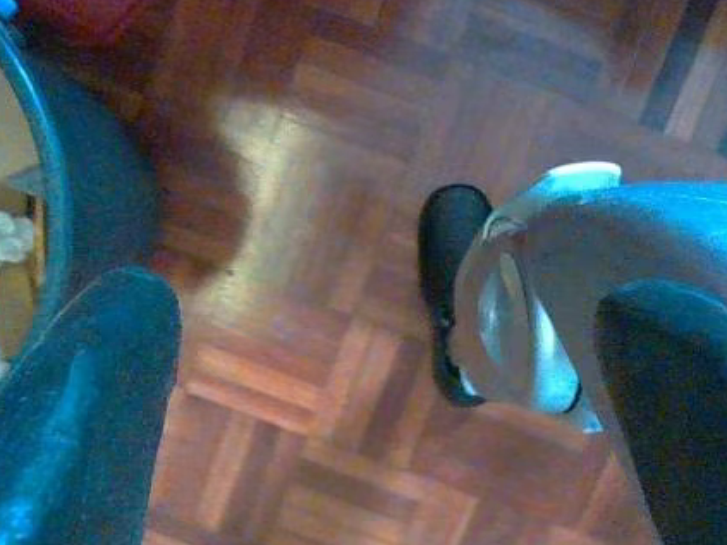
the parquet floor at (351, 83) depth estimate ... 63.1 centimetres
distance between the parquet floor at (351, 83) and the dark bin at (76, 207) ... 32.2 centimetres
more remote of the spot at pixel (30, 257) and the dark bin at (76, 207) ... The spot at pixel (30, 257)
distance camera to the spot at pixel (430, 184) ... 63.9 centimetres
